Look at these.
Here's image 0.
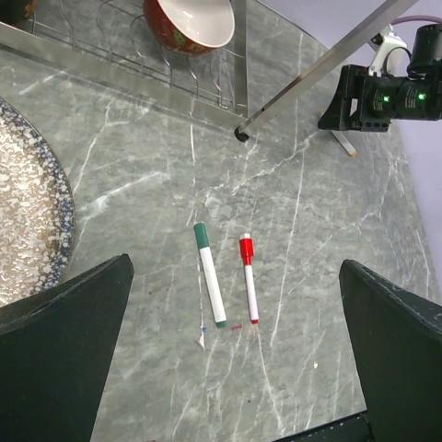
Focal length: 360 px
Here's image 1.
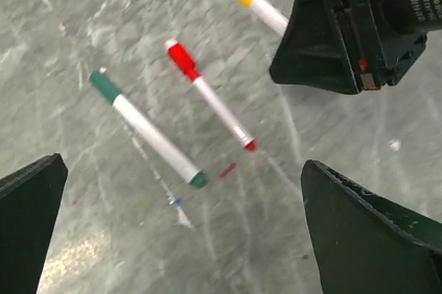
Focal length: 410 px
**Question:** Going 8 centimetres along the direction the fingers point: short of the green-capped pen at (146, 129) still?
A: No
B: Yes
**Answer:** B: Yes

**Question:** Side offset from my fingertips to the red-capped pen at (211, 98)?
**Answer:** 1.4 centimetres to the right

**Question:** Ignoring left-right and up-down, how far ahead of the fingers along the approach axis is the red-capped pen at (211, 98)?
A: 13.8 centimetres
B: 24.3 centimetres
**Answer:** A: 13.8 centimetres

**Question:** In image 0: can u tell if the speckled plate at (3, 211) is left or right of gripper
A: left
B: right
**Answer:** A: left

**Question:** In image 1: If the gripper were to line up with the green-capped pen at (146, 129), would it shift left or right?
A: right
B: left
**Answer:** B: left

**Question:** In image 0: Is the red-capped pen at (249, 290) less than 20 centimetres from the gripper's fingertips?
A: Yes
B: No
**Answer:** B: No

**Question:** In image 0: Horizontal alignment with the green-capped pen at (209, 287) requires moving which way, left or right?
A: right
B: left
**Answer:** B: left

